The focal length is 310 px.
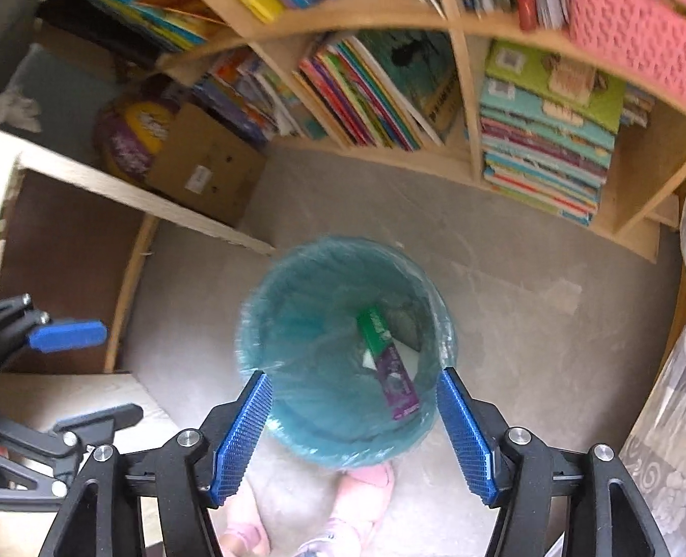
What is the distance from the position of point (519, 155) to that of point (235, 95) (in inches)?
23.16

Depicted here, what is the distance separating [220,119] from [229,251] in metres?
0.33

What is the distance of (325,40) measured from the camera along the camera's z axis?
38.9 cm

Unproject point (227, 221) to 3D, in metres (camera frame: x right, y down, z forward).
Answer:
(-0.282, -0.141, 0.718)

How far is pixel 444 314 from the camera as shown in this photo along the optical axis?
10.52 inches

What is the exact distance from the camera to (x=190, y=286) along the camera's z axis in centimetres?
79.1

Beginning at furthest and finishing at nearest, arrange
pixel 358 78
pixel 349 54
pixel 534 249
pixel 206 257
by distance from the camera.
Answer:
pixel 206 257
pixel 534 249
pixel 358 78
pixel 349 54

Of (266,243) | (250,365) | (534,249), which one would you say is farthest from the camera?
(266,243)

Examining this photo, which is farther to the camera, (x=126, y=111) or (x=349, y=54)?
(x=126, y=111)

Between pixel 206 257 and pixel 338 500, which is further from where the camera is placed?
pixel 206 257

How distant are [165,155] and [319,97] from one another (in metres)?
0.32

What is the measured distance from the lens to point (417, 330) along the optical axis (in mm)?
475

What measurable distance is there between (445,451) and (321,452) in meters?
0.30

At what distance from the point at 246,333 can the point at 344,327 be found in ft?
0.60

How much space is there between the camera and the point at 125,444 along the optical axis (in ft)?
1.77

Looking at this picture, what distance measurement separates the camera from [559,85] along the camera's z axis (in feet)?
0.88

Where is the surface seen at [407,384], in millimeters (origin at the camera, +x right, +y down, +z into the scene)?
(88, 144, 400)

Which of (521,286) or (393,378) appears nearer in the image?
(393,378)

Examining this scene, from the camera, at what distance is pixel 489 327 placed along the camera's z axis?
0.49 m

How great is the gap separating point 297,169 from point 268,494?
77.6 centimetres

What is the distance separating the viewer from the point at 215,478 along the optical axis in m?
0.06

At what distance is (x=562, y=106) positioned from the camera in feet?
0.91

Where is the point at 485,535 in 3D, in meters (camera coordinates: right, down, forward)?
(0.271, 0.489, 0.398)
